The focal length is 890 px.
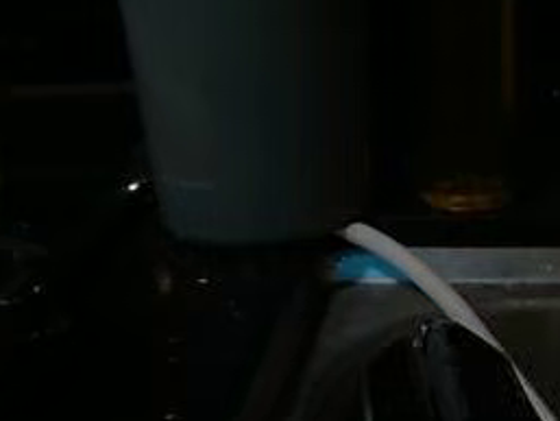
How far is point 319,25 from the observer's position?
0.402m

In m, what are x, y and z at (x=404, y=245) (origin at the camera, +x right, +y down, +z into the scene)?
(0.065, 0.018, 0.455)

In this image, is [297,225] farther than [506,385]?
Yes

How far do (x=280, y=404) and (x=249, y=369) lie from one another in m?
0.021

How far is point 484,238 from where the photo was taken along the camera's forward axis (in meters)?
0.447

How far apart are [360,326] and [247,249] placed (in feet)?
0.222

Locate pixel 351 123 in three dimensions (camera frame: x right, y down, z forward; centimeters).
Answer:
(3.5, -4.3, 43.1)

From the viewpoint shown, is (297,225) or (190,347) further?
(297,225)

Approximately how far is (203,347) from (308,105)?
0.129 metres

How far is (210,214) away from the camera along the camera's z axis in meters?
0.433

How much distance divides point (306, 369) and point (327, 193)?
96 mm

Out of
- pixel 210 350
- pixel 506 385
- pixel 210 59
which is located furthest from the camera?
pixel 210 59

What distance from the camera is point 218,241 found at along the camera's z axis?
43.6cm

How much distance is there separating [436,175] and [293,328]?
5.10 inches

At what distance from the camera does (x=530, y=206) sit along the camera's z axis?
1.504ft

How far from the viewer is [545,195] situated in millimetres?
465

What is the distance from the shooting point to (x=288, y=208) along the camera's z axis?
0.429 meters

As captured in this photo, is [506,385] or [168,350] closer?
[506,385]

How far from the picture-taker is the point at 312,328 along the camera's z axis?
1.326ft

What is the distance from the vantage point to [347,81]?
0.421 meters

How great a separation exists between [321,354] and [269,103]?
0.383ft

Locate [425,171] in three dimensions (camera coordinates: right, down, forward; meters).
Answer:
(0.078, -0.021, 0.464)

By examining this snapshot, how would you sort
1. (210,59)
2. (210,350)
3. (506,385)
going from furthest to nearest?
(210,59) → (210,350) → (506,385)
